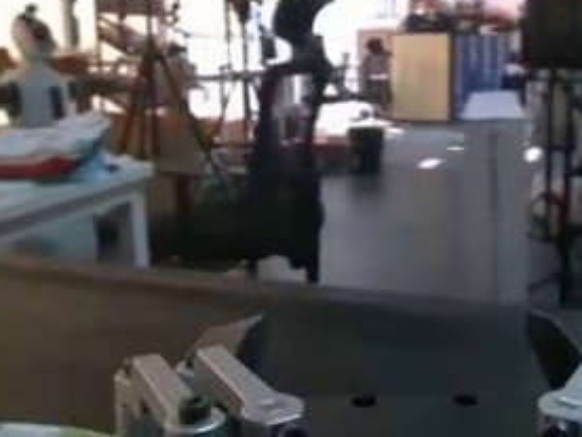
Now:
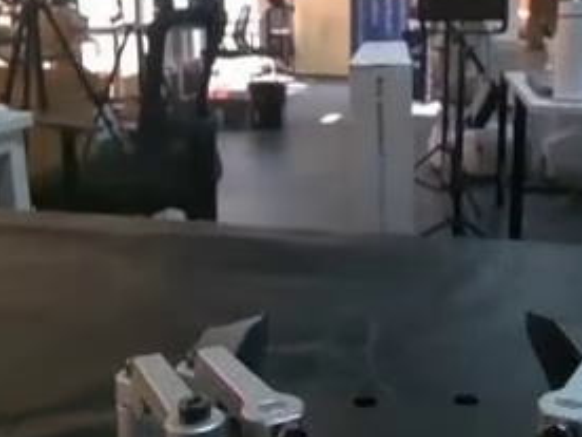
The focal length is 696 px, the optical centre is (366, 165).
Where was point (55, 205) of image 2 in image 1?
[169, 252]
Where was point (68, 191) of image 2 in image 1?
[181, 236]
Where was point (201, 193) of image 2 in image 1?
[304, 241]
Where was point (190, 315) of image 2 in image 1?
[325, 391]
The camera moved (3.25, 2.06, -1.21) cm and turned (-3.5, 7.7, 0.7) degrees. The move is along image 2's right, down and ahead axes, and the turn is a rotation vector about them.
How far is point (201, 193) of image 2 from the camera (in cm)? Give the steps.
In image 1: (304, 241)
Lens distortion: small
With the camera's turn undone = (304, 241) rotated by (3.5, -7.7, -0.7) degrees = (209, 201)
Shift in x = 209 - 201 = 8 px, too small to triangulate
Estimated depth: about 218.8 cm
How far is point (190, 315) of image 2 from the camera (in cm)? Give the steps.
In image 1: (325, 391)
Lens distortion: small
With the camera's turn undone = (325, 391) rotated by (3.5, -7.7, -0.7) degrees = (234, 349)
Shift in x = 234 - 190 = 44 px
Pixels from centre = 234 - 366 = -132 px
Depth = (focal length * move right - pixels from centre * move ahead) / shift = (696 * 3.25 - (-132) * (-1.21)) / 44 = (2262 - 159.72) / 44 = 2102.28 / 44 = 47.8 cm
